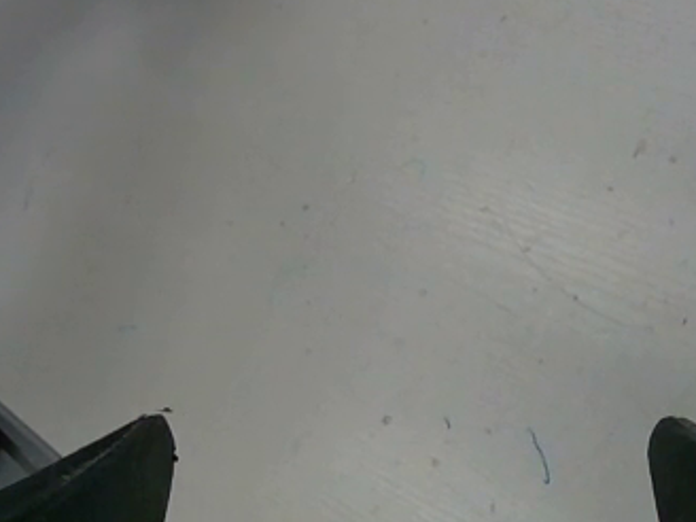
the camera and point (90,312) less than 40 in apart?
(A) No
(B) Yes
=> B
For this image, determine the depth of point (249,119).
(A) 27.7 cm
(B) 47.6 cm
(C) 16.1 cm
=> B
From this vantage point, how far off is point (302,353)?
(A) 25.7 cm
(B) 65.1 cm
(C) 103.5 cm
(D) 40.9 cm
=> D
